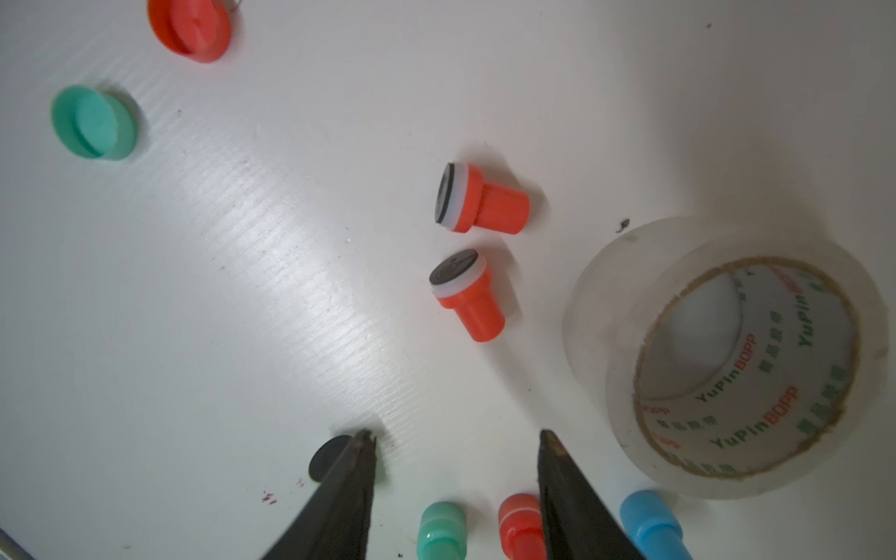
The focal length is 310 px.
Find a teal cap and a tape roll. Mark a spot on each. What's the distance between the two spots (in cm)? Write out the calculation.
Teal cap: at (440, 537), depth ≈ 15.9 cm
Tape roll: at (726, 337), depth ≈ 15.8 cm
Gap in the image plane ≈ 17.3 cm
Depth gap = 15.9 − 15.8 = 0.1 cm
Straight-line distance = √(gap in the image plane² + depth gap²) = √(17.3² + 0.1²) = 17.3 cm
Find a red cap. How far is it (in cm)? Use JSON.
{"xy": [191, 24], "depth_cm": 12.1}
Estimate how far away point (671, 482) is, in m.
0.121
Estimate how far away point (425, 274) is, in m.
0.145
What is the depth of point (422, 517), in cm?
17.5
